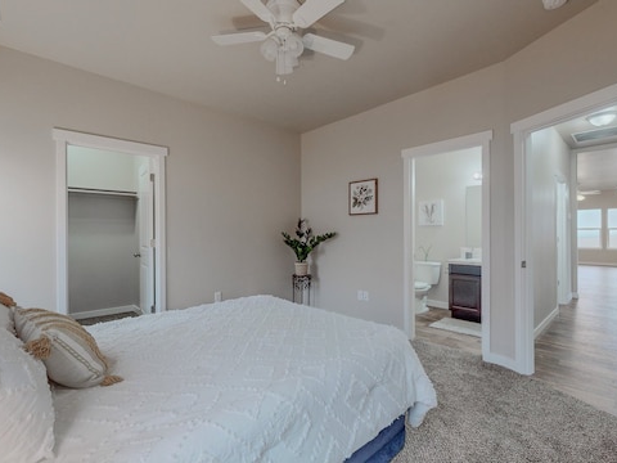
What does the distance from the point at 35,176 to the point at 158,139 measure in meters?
1.06

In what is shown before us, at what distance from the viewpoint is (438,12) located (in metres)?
2.09

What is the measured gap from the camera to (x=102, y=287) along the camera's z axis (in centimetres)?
478

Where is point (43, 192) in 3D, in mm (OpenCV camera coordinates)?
(-2162, -321, 2802)

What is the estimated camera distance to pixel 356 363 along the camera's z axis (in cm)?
144

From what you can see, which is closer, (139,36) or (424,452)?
(424,452)

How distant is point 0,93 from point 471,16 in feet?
11.5

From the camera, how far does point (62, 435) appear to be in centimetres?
95

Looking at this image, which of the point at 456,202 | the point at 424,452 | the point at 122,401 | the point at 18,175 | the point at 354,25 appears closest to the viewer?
the point at 122,401

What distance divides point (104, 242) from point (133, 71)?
2785 mm

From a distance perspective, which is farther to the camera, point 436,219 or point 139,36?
point 436,219

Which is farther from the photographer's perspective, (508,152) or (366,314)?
(366,314)

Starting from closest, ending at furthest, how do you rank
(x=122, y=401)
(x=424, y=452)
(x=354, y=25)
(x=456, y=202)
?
(x=122, y=401), (x=424, y=452), (x=354, y=25), (x=456, y=202)

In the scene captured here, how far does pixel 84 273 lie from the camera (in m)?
4.64

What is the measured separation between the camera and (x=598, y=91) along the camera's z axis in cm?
202

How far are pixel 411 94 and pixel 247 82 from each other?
170 centimetres

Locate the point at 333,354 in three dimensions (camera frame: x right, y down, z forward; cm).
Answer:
(12, 56, 148)

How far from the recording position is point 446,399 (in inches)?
88.0

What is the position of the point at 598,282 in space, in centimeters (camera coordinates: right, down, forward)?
(649, 114, 697)

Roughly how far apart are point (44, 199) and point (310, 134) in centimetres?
303

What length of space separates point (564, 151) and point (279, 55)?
5021 millimetres

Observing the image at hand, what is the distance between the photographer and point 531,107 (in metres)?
2.51

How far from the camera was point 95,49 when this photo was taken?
264 centimetres
